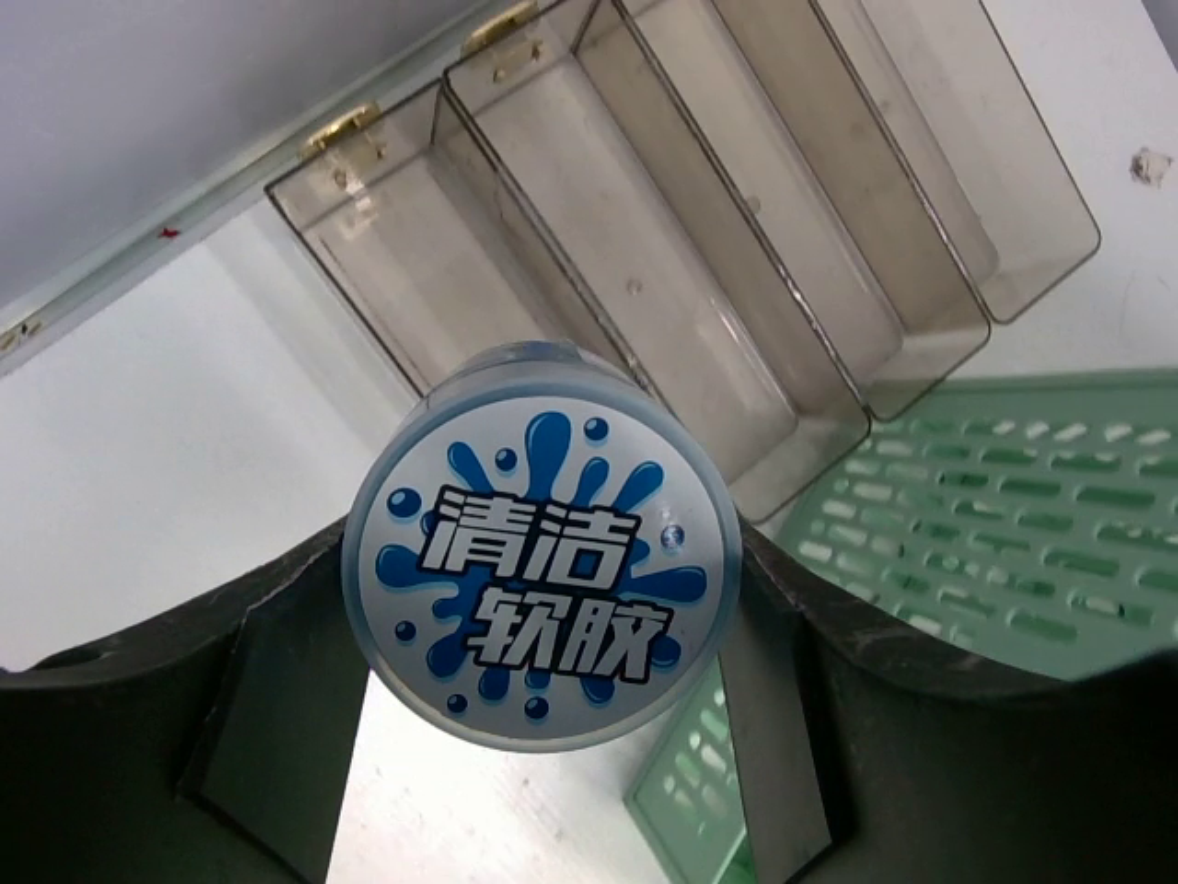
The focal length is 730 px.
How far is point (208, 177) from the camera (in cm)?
30.8
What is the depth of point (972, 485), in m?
0.287
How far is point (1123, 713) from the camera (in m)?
0.040
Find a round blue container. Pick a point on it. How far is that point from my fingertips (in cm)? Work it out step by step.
Where the fingertips would meet: pixel (549, 530), depth ≈ 14.9 cm
Round blue container: pixel (542, 538), depth ≈ 11.3 cm
Forward = object depth − fingertip depth = 11.3 − 14.9 = -3.6 cm
Right of the fingertips ≈ 0.0 cm
Down from the fingertips ≈ -0.3 cm
Total distance = √(forward² + right² + down²) = √((-3.6)² + 0.0² + (-0.3)²) = 3.6 cm
